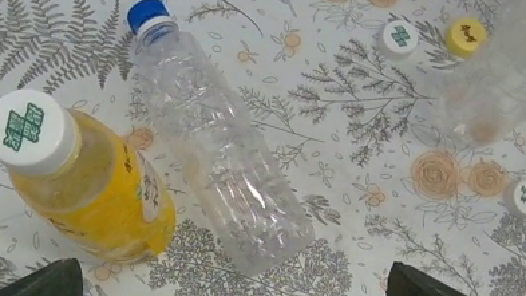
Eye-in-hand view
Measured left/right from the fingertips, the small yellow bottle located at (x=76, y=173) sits 6.3 cm to the left.
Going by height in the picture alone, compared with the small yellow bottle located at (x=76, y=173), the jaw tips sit lower.
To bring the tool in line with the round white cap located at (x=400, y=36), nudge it right.
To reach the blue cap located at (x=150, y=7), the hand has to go left.
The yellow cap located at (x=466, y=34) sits 36.5 cm from the gripper's fingertips.
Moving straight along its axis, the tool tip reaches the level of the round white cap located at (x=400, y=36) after 29.9 cm.
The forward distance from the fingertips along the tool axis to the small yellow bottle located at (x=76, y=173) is 6.1 cm.
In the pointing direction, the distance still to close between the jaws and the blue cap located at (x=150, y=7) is 27.6 cm.
